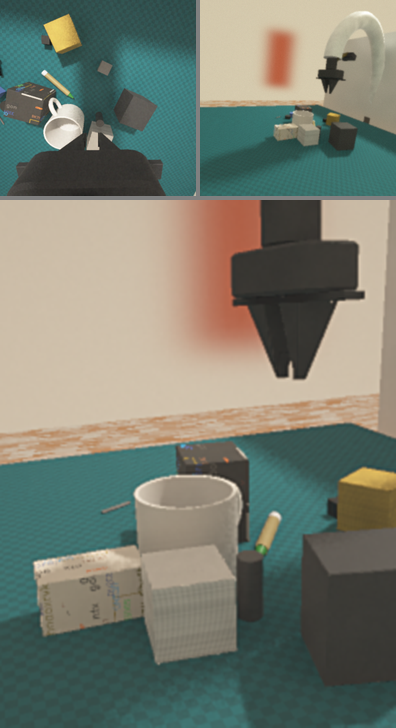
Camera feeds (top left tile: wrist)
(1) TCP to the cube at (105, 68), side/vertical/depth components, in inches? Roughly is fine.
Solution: right by 1, up by 3, forward by 6
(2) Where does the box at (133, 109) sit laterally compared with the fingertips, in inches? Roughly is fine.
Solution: right by 3
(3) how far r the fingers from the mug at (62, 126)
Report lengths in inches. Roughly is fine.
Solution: 8
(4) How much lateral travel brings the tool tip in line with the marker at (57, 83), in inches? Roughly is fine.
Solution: left by 4
